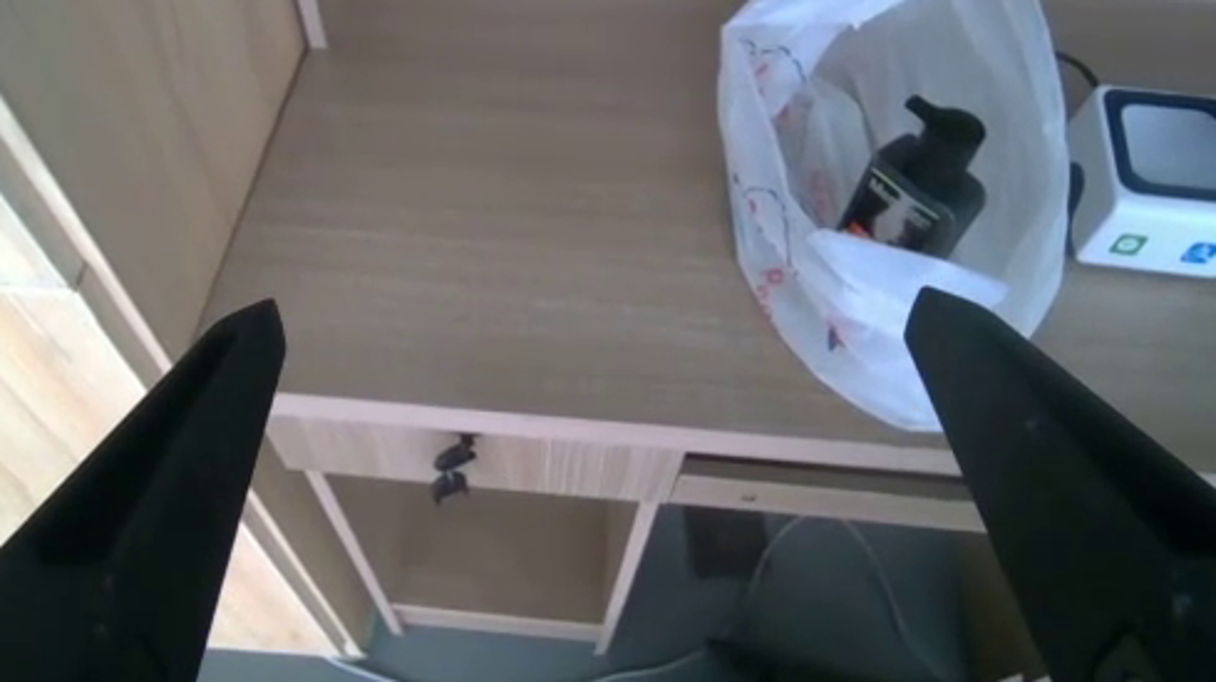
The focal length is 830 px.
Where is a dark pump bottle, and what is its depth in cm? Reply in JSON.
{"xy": [916, 164], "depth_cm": 46.7}
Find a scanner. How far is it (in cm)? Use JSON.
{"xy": [1180, 152], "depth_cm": 54.2}
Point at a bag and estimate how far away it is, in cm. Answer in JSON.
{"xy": [812, 303], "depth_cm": 47.9}
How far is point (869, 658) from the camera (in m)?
1.114
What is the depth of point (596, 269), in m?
0.563
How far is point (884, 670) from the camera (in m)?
1.105
